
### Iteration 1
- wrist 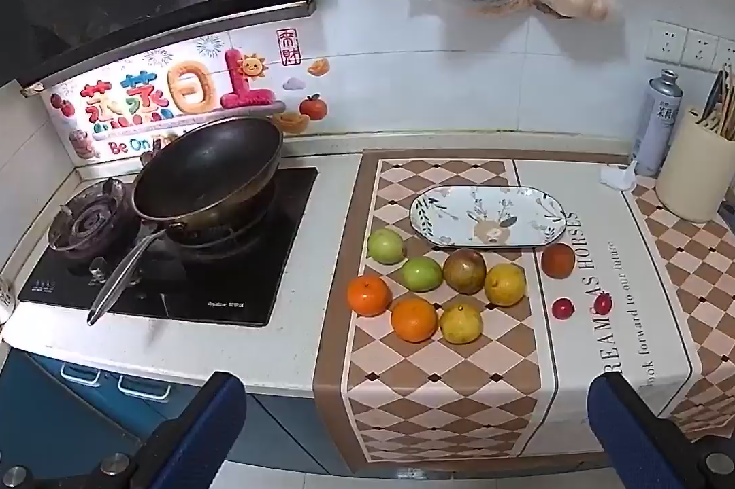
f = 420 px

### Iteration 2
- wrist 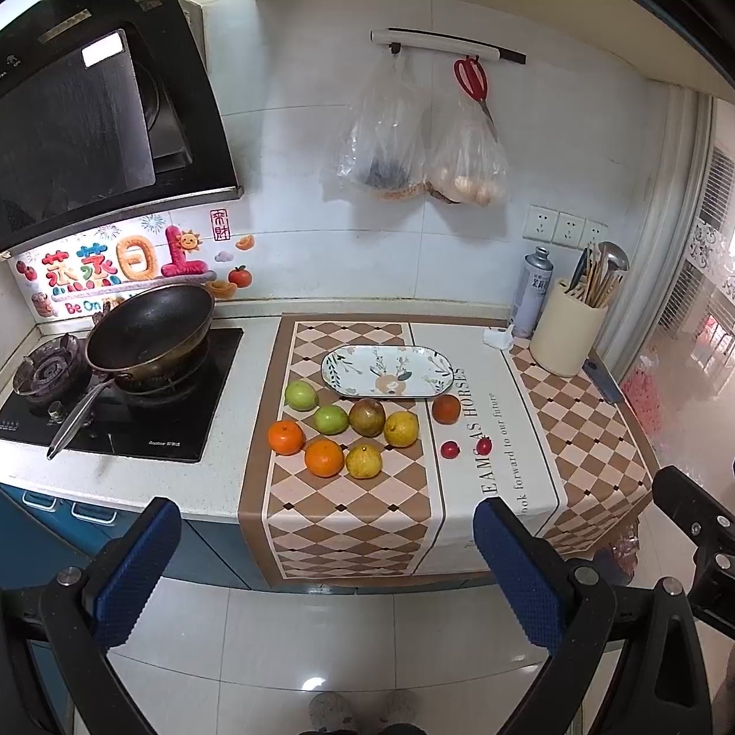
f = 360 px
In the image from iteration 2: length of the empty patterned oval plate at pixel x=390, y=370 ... 277 millimeters
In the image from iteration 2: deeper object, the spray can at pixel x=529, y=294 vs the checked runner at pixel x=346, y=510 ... the spray can
